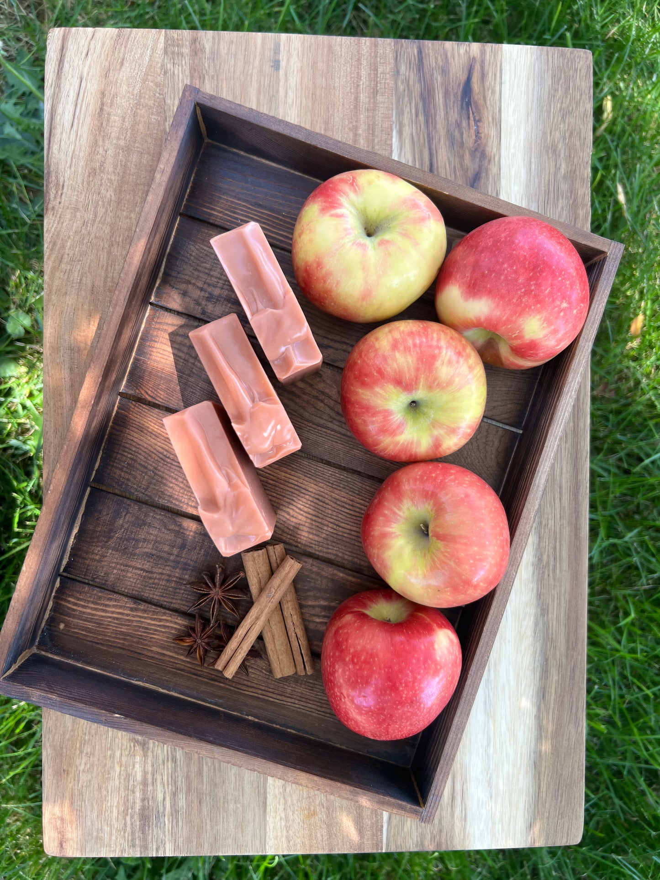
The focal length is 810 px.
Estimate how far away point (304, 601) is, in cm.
45.6
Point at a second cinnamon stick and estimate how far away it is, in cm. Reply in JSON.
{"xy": [275, 620], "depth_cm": 45.2}
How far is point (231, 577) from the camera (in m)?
0.454
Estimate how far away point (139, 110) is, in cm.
47.0
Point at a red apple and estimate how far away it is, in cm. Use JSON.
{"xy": [367, 245], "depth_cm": 41.0}
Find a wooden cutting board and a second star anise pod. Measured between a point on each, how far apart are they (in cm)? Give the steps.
Wooden cutting board: pixel (548, 601), depth ~ 48.1 cm
Second star anise pod: pixel (218, 592), depth ~ 44.6 cm
Offset across the image ~ 19.0 cm
Depth offset = 48.1 - 44.6 = 3.5 cm
Distance = sqrt(offset across the image**2 + depth offset**2) = sqrt(19.0**2 + 3.5**2) = 19.3 cm
